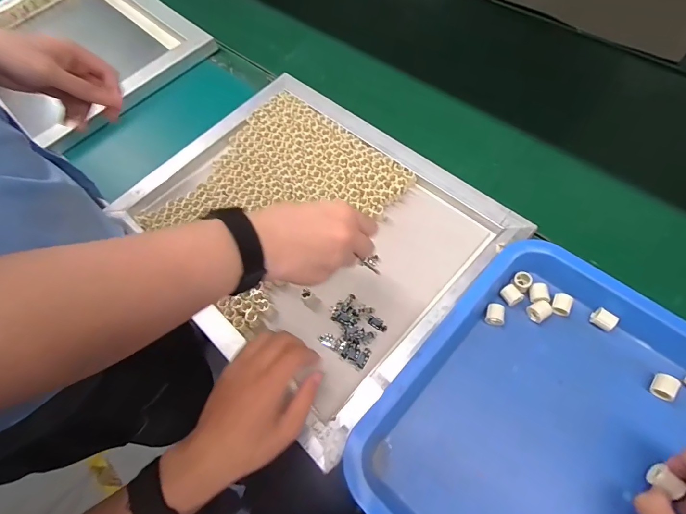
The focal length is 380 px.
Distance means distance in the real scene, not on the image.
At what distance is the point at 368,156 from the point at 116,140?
47.9 cm

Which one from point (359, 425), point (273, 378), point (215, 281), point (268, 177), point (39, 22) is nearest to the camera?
point (215, 281)

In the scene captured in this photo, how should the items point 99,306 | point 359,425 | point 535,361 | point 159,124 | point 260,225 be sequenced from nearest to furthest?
point 99,306 → point 260,225 → point 359,425 → point 535,361 → point 159,124

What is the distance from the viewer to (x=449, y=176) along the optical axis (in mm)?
508

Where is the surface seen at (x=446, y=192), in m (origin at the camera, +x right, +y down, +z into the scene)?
(0.137, -0.086, 0.507)

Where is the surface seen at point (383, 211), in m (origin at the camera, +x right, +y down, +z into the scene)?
(0.054, -0.061, 0.509)

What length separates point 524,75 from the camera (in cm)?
104.1

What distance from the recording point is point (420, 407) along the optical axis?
0.41 metres

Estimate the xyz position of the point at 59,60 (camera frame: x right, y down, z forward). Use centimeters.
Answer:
(-31.7, -22.0, 42.8)

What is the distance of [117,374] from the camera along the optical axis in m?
0.48

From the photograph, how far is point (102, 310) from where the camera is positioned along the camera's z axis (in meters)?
0.22

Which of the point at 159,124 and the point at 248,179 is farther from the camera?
the point at 159,124

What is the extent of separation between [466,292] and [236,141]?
400 mm

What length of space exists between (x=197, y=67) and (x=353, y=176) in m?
0.42

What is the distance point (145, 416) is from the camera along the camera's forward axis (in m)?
0.54

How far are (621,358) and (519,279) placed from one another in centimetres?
12.8

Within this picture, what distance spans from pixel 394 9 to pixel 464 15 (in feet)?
1.04

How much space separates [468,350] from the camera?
16.68 inches

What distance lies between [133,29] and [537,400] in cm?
118.0

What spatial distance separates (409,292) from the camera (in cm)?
46.9

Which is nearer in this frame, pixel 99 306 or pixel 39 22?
pixel 99 306

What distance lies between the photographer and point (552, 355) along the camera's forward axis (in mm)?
417

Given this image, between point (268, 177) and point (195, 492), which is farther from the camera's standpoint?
point (268, 177)
